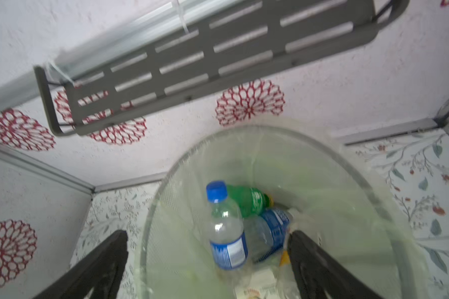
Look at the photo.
What is the current distance between the fingertips and the green bottle at (253, 201)?
A) 96 centimeters
B) 22 centimeters
C) 199 centimeters
D) 47 centimeters

B

